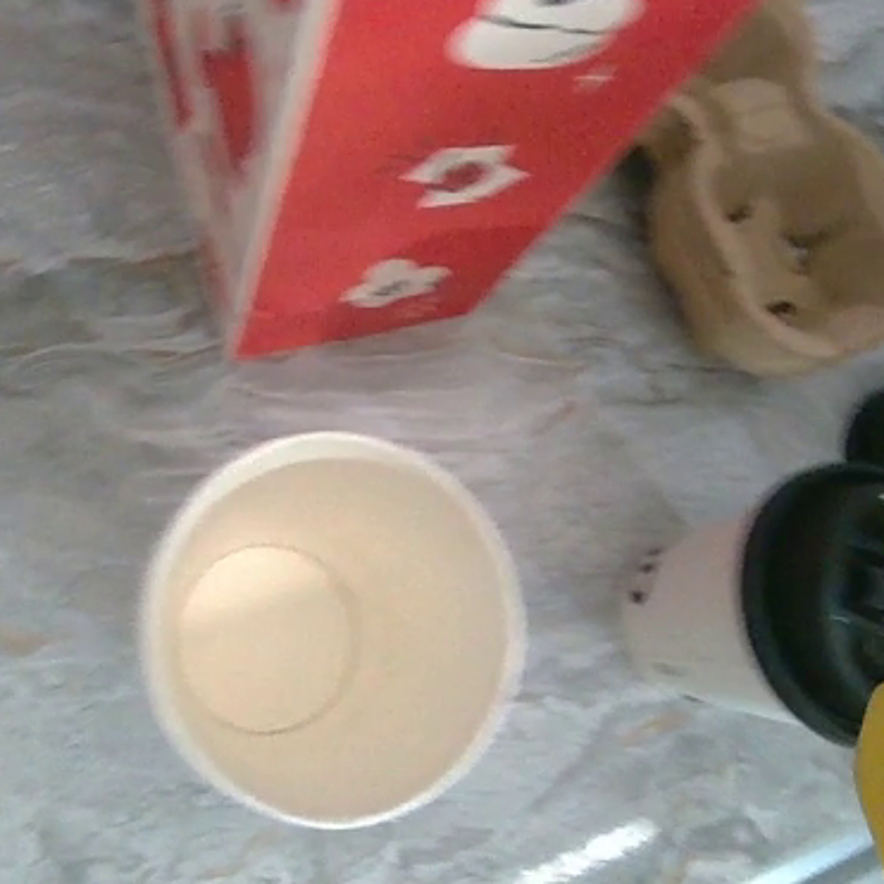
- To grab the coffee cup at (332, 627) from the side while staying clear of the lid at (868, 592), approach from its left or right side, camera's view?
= left
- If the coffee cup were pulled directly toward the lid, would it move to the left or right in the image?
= right
